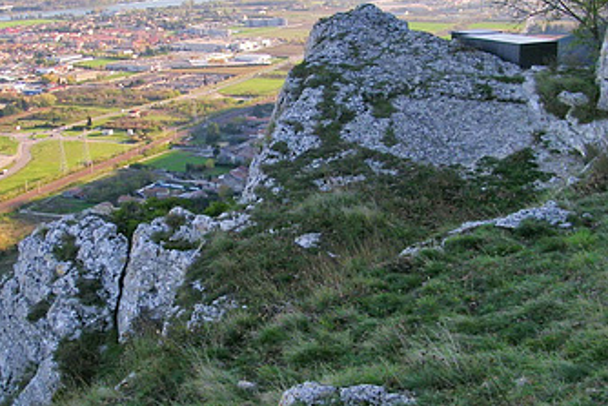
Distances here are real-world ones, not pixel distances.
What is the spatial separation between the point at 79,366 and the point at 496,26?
7044cm

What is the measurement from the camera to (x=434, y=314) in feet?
24.4

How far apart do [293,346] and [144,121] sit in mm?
57617

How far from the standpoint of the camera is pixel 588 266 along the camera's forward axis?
783cm

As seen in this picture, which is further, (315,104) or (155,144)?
(155,144)

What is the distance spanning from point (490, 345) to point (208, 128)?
50190 mm

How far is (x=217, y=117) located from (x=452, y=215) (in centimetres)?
5057

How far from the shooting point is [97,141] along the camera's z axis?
5741 centimetres

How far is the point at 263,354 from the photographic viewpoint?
7.55 m

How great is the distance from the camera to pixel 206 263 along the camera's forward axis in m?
10.7

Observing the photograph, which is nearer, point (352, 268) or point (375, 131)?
point (352, 268)

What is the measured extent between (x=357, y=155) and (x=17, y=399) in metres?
8.76

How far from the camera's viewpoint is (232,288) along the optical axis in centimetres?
966

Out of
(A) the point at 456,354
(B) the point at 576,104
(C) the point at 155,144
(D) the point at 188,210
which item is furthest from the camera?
(C) the point at 155,144

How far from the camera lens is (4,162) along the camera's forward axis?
5190 cm

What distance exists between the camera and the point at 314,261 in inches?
394

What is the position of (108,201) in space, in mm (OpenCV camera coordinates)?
(-11434, -108, 38357)

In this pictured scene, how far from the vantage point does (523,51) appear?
2081 cm

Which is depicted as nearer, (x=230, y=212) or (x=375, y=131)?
(x=230, y=212)

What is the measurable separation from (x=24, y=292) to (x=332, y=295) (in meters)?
6.94

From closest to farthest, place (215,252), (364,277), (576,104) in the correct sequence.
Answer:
(364,277)
(215,252)
(576,104)

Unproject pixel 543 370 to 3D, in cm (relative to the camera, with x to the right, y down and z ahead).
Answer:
(192, 135, 569)

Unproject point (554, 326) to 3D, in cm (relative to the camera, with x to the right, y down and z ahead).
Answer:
(231, 115, 655)
